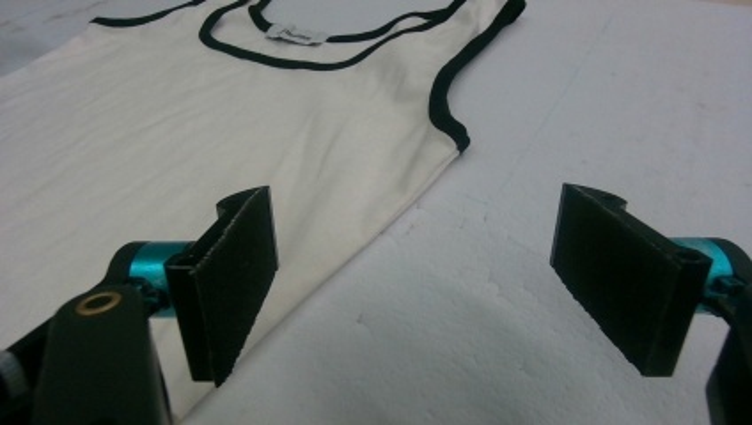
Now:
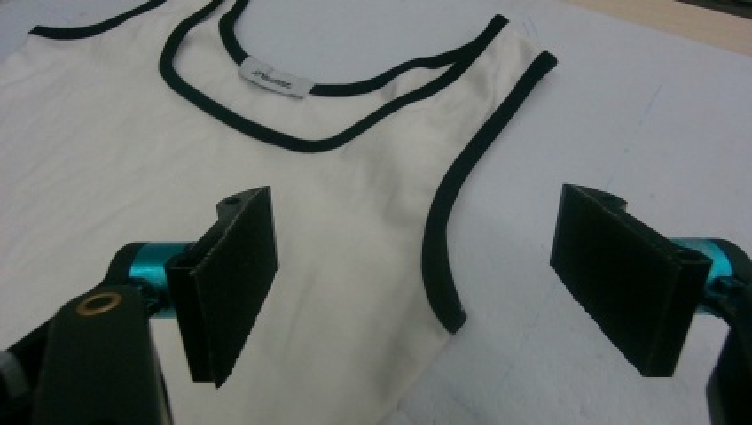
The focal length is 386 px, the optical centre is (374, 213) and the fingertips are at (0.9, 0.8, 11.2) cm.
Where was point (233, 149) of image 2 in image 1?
[264, 75]
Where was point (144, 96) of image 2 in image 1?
[186, 53]
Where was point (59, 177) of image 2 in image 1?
[116, 102]
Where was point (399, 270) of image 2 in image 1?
[411, 124]
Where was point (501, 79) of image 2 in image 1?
[482, 14]
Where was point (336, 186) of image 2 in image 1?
[353, 86]
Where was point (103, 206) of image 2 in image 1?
[155, 115]
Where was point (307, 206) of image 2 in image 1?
[330, 98]
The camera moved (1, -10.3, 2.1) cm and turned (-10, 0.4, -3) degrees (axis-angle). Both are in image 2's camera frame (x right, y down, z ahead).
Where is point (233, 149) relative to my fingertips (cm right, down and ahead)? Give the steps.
In image 1: (264, 75)
Lens distortion: small
Without the rotation = (264, 75) rotated by (10, -0.4, 3) degrees = (261, -14)
Shift in y = -14 - 149 = -163 px
Pixels from centre = -14 - 213 = -227 px
Depth = (focal length * move down - pixels from centre * move ahead) / shift = (386 * (-10.3) - (-227) * 2.1) / (-163) = (-3975.8 - (-476.7)) / (-163) = -3499.1 / (-163) = 21.5 cm
Right of the camera = (x - centre x) * depth / focal length = (233 - 374) * 21.5 / 386 = -7.9 cm
Down from the camera = (y - centre y) * depth / focal length = (149 - 213) * 21.5 / 386 = -3.6 cm
From the fingertips = (right, down, depth) - fingertips = (-7.9, -3.6, 21.5) - (0.9, 0.8, 11.2) = (-8.8, -4.4, 10.3) cm
Would the fingertips close on that exact spot? no
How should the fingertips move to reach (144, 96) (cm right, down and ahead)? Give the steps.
In image 1: (186, 53)
Lens distortion: small
Without the rotation = (186, 53) rotated by (10, -0.4, 3) degrees = (175, -45)
Shift in y = -45 - 96 = -141 px
Pixels from centre = -45 - 213 = -258 px
Depth = (focal length * move down - pixels from centre * move ahead) / shift = (386 * (-10.3) - (-258) * 2.1) / (-141) = (-3975.8 - (-541.8)) / (-141) = -3434 / (-141) = 24.4 cm
Right of the camera: about -14.7 cm
Down from the camera: about -7.5 cm
From the fingertips = (right, down, depth) - fingertips = (-14.7, -7.5, 24.4) - (0.9, 0.8, 11.2) = (-15.6, -8.3, 13.2) cm
Would the fingertips close on that exact spot? no
